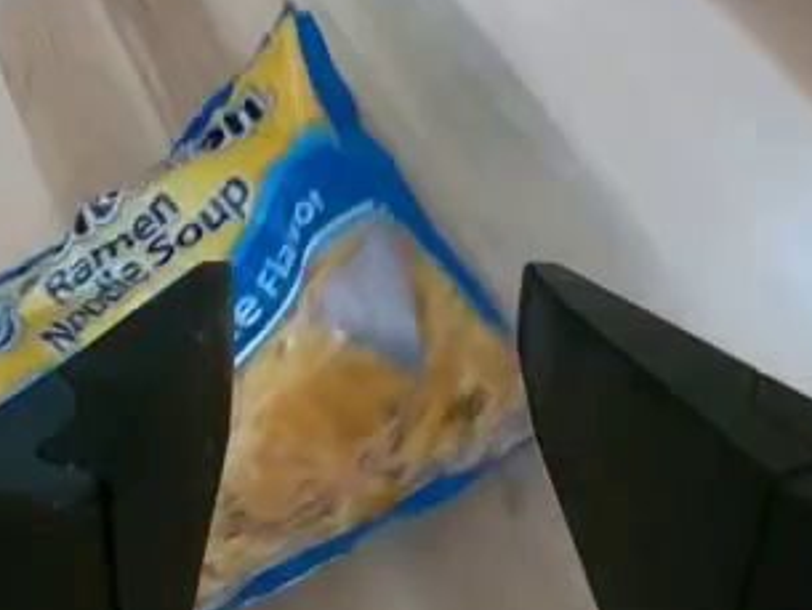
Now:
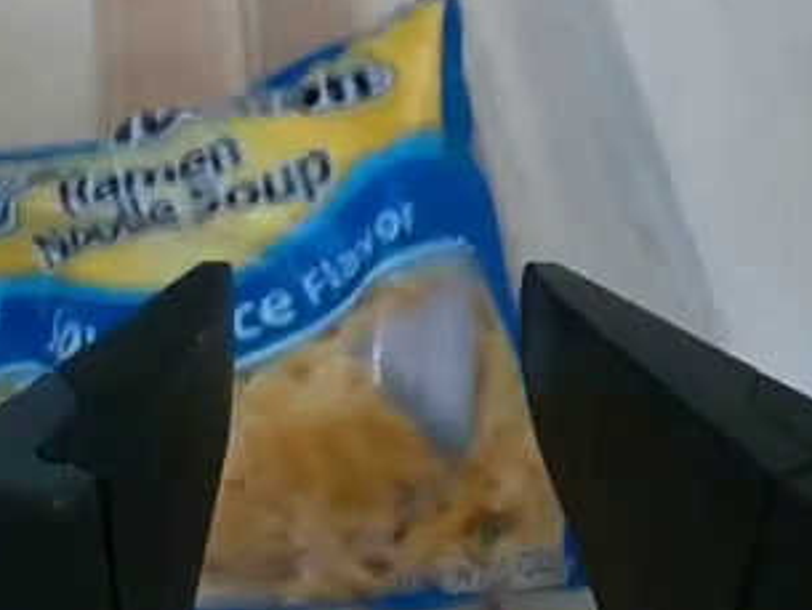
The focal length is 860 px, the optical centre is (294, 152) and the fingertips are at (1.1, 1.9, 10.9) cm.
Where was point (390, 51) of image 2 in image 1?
[264, 76]
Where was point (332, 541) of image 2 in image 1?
[352, 467]
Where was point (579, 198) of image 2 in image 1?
[463, 132]
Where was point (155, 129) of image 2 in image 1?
[104, 211]
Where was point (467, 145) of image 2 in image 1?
[358, 126]
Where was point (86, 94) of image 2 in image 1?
[43, 204]
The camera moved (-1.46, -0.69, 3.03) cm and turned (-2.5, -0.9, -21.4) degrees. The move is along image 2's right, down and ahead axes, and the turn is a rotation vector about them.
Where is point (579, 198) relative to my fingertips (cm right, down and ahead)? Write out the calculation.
In image 1: (463, 132)
Lens distortion: small
Without the rotation = (463, 132) rotated by (2.5, 0.9, 21.4) degrees = (479, 161)
Parallax in x = 479 - 579 = -100 px
Pixels from centre = 479 - 294 = 185 px
Depth = (focal length · move right - pixels from centre · move ahead) / parallax = (860 · (-1.46) - 185 · 3.03) / (-100) = (-1255.6 - 560.55) / (-100) = -1816.15 / (-100) = 18.2 cm
Right of the camera = (x - centre x) · depth / focal length = (579 - 294) · 18.2 / 860 = 6.0 cm
Down from the camera = (y - centre y) · depth / focal length = (198 - 152) · 18.2 / 860 = 1.0 cm
From the fingertips = (right, down, depth) - fingertips = (6.0, 1.0, 18.2) - (1.1, 1.9, 10.9) = (4.9, -0.9, 7.3) cm
If I closed now, would that point be between the fingertips? no
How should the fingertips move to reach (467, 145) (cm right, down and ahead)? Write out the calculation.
In image 1: (358, 126)
Lens distortion: small
Without the rotation = (358, 126) rotated by (2.5, 0.9, 21.4) degrees = (383, 117)
Parallax in x = 383 - 467 = -84 px
Pixels from centre = 383 - 294 = 89 px
Depth = (focal length · move right - pixels from centre · move ahead) / parallax = (860 · (-1.46) - 89 · 3.03) / (-84) = (-1255.6 - 269.67) / (-84) = -1525.27 / (-84) = 18.2 cm
Right of the camera = (x - centre x) · depth / focal length = (467 - 294) · 18.2 / 860 = 3.7 cm
Down from the camera = (y - centre y) · depth / focal length = (145 - 152) · 18.2 / 860 = -0.1 cm
From the fingertips = (right, down, depth) - fingertips = (3.7, -0.1, 18.2) - (1.1, 1.9, 10.9) = (2.6, -2.0, 7.3) cm
If I closed now, would that point be between the fingertips? no
